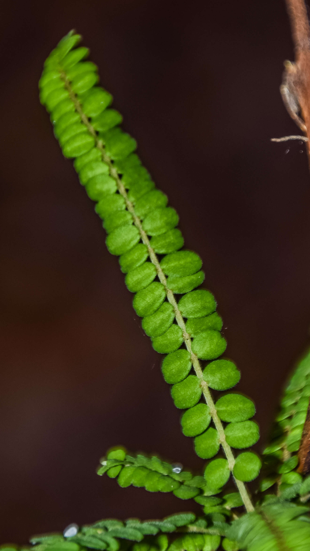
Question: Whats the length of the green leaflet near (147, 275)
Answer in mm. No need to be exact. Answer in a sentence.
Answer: The longest side of the green leaflet near (147, 275) is approximately 51 millimetres.

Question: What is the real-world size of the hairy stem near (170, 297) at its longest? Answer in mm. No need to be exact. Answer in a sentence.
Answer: Physically, the hairy stem near (170, 297) is about 47 millimetres in length.

